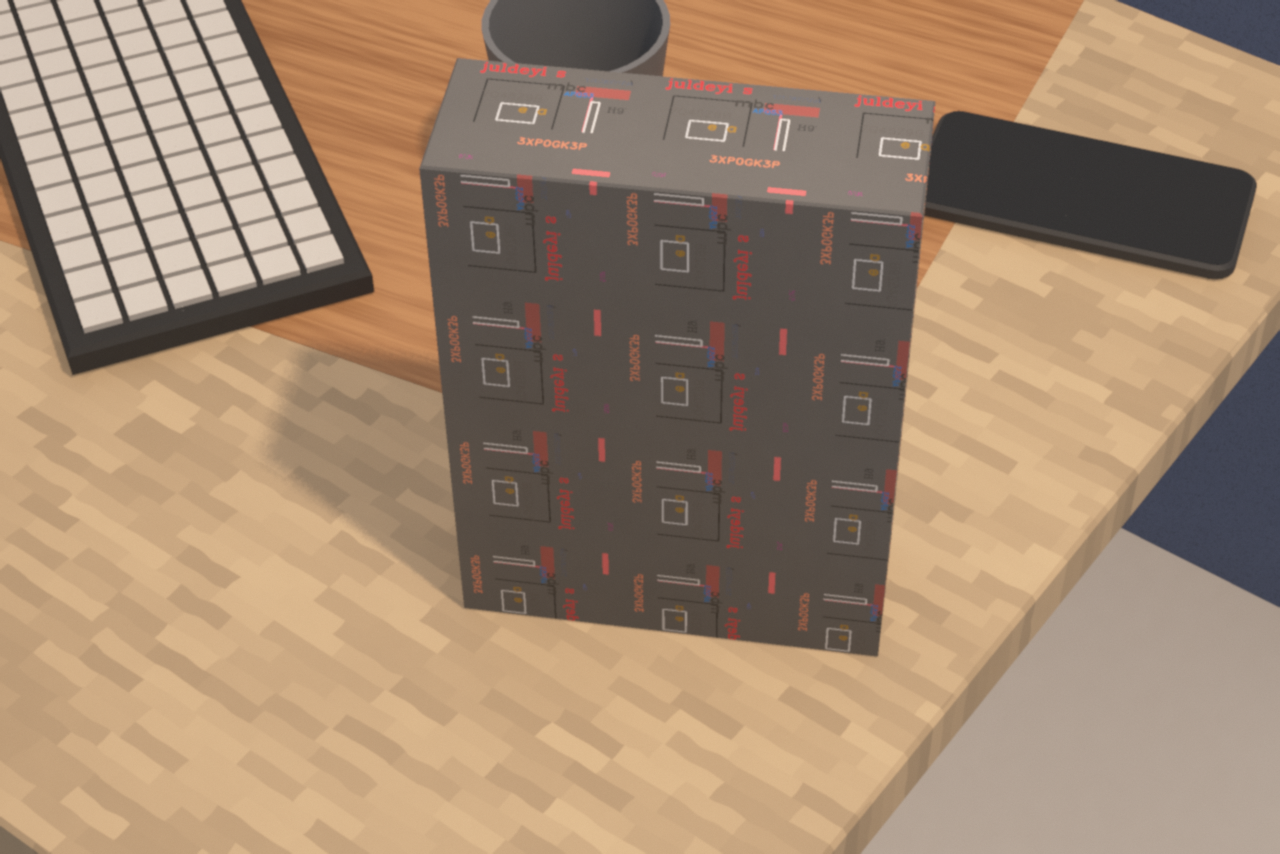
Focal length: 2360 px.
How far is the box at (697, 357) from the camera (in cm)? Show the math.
True size ~ 15.6 cm
Edges: (436, 331), (907, 378)
Size in the image = sqrt((907 - 436)**2 + (378 - 331)**2) = 473 px
Distance from the camera = focal length * true size / size in the image = 2360 * 15.6 / 473 = 77.8 cm
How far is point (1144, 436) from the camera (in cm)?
94.4
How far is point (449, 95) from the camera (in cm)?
75.4
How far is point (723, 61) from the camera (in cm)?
111.3
